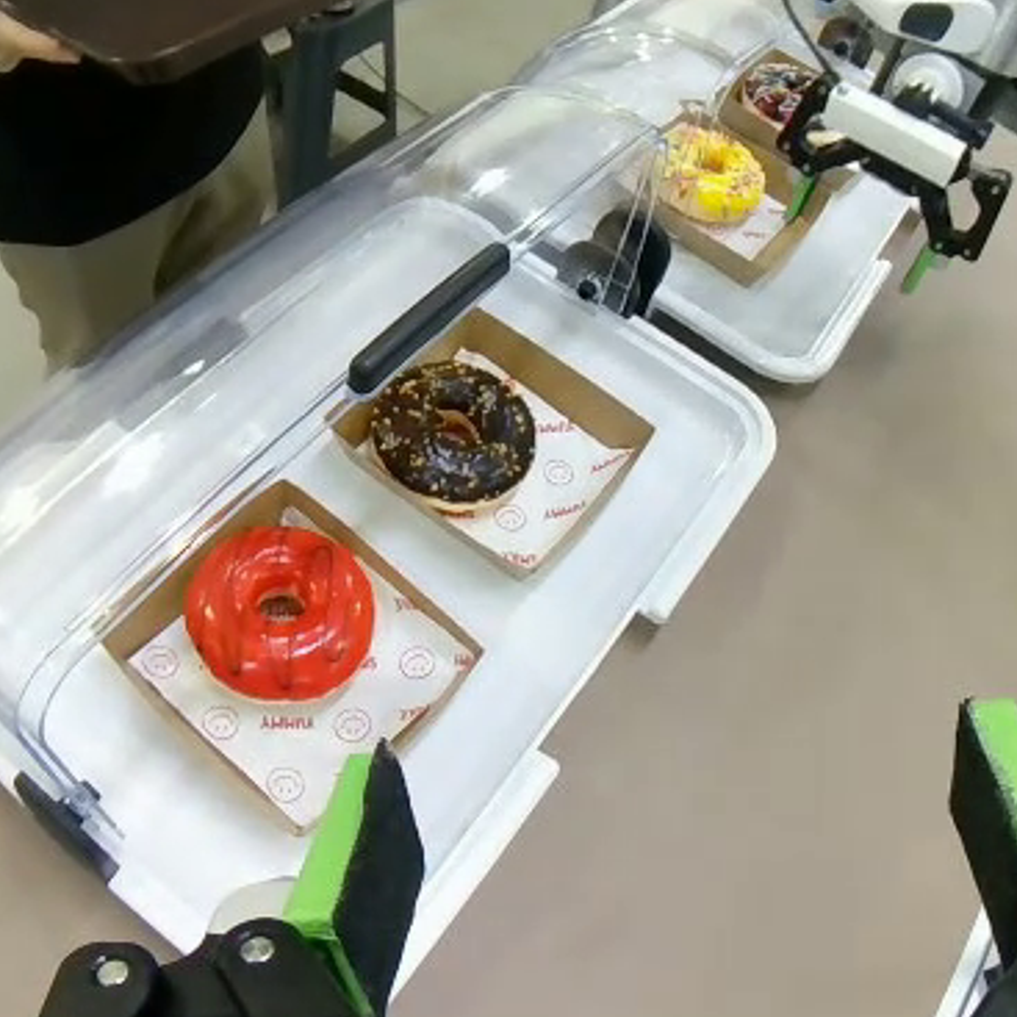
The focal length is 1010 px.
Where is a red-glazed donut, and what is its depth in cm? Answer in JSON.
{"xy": [281, 611], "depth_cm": 49.5}
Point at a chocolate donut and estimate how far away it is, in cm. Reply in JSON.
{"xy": [455, 436], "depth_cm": 58.9}
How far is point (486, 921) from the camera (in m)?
0.457
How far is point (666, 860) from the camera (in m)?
0.512
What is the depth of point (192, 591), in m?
0.476
